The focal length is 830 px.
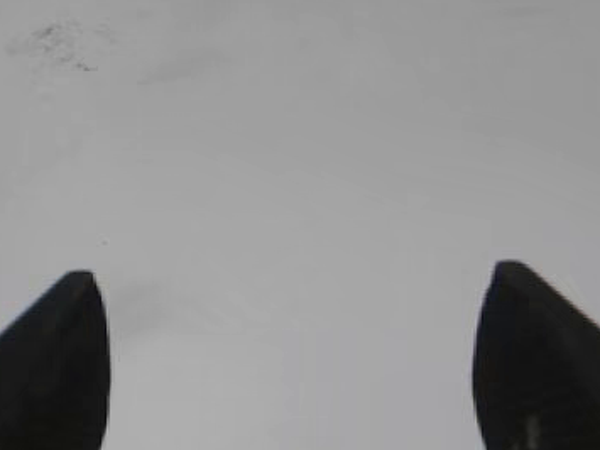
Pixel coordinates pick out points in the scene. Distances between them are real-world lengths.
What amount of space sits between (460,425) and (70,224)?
8.05 inches

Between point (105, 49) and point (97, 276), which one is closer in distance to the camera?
point (97, 276)

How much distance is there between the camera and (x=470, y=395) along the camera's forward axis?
0.35m

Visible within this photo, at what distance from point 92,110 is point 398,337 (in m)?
0.21

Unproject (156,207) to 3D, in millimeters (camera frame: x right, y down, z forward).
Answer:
(-71, -9, 408)

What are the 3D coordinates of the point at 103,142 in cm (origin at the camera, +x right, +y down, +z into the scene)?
(-10.3, -4.3, 43.4)

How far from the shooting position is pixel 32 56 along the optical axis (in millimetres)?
474

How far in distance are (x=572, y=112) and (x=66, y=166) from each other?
26.1 centimetres

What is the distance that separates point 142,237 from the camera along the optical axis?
15.70 inches

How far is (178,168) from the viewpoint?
0.42 meters

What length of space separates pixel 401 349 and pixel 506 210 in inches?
3.47

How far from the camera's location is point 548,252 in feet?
1.24

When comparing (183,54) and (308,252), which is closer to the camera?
(308,252)

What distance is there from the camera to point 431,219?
394 millimetres

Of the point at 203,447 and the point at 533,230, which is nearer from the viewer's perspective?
the point at 203,447

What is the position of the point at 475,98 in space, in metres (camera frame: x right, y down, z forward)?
(0.093, -0.066, 0.433)

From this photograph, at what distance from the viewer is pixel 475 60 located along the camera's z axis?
0.45 meters

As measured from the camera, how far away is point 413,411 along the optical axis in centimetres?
34.3

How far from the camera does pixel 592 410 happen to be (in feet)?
0.29

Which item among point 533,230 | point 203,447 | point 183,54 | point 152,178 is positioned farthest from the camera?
point 183,54

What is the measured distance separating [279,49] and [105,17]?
0.11 metres

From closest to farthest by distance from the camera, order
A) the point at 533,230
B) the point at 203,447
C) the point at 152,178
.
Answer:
the point at 203,447
the point at 533,230
the point at 152,178

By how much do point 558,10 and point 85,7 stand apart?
279mm
